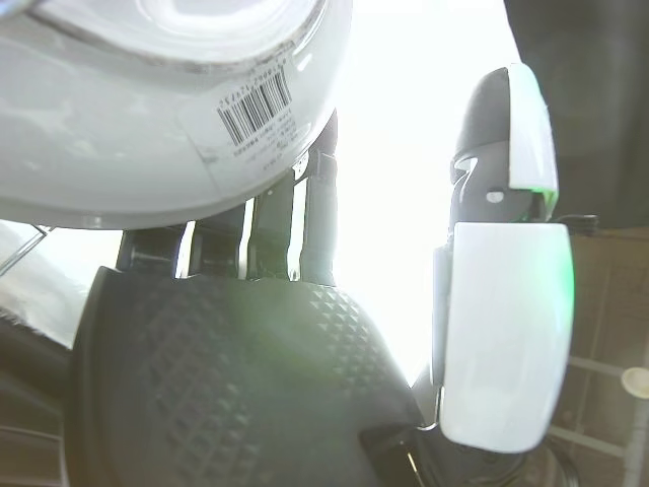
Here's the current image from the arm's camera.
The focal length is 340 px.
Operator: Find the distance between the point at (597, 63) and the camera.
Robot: Its depth is about 54.1 cm.
